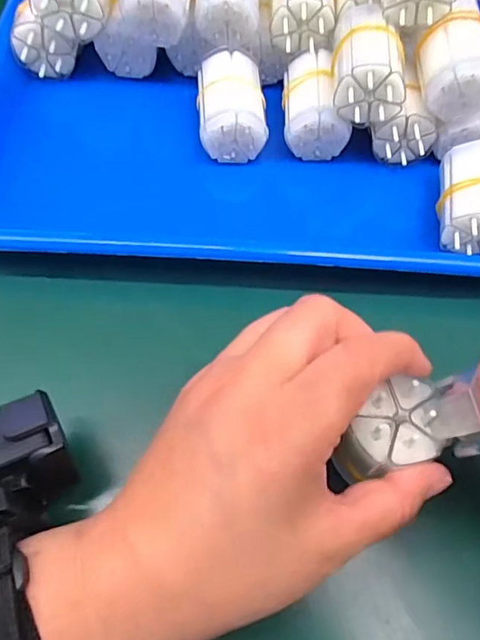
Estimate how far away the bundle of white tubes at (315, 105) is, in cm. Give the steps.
Edge pixels: (298, 56), (329, 160)
True span ≈ 6.7 cm
Span in pixels = √((329 − 298)² + (160 − 56)²) = 109 px
Focal length ≈ 520 px
Distance from the camera = focal length × true span ÷ span in pixels = 520 × 6.7 ÷ 109 = 32.0 cm
